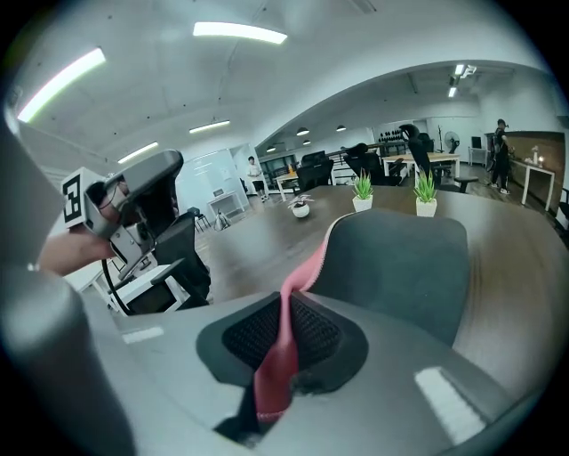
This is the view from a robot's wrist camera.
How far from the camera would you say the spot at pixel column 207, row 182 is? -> 402 cm
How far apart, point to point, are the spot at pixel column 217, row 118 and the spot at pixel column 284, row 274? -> 563 cm
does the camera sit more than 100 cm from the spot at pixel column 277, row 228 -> nope
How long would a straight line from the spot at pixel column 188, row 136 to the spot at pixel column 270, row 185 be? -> 367 cm
